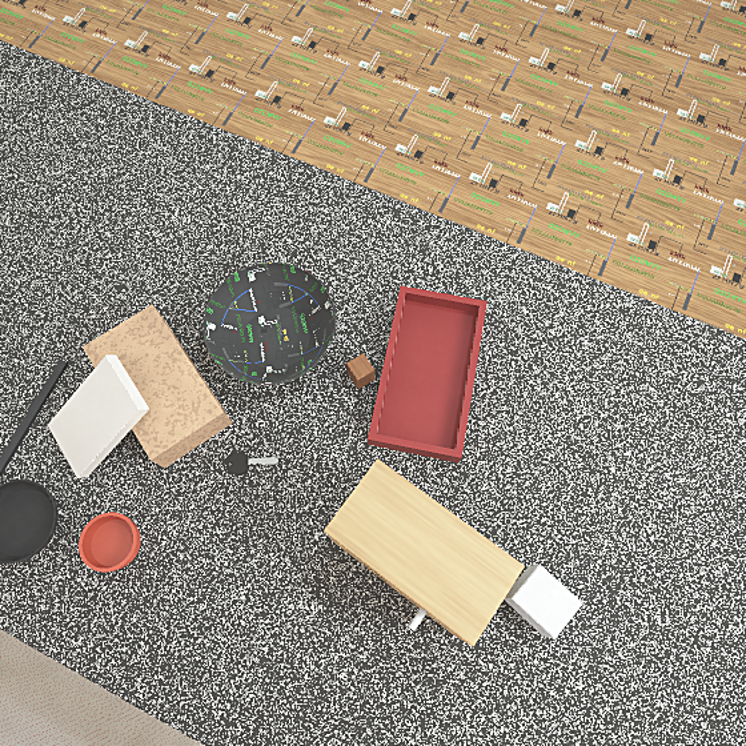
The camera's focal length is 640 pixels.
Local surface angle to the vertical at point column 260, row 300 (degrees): 44
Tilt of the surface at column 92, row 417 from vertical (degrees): 58
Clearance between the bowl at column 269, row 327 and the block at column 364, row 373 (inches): 0.8
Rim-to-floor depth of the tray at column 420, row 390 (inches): 0.7
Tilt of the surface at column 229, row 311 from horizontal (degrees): 52
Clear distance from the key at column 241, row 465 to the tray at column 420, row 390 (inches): 3.4
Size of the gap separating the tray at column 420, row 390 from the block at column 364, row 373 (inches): 0.3
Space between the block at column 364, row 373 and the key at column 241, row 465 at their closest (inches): 4.0
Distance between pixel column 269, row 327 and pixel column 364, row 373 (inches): 4.6
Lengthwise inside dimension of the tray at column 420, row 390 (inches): 5.7
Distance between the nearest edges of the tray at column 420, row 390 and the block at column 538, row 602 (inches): 4.3
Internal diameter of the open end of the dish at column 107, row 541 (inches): 1.8
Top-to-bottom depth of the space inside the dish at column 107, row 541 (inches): 0.6
